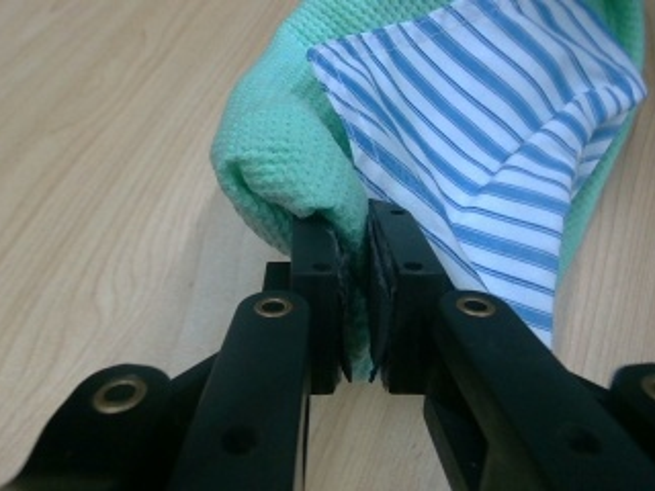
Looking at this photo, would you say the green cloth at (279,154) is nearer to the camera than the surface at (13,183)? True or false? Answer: True
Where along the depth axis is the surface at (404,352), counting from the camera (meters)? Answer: 0.080 meters
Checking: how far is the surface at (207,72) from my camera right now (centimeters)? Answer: 22.3 centimeters
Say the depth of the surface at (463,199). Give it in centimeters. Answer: 14.7 centimeters
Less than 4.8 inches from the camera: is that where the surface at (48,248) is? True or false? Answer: False
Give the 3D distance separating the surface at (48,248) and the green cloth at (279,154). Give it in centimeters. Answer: 14.0 centimeters
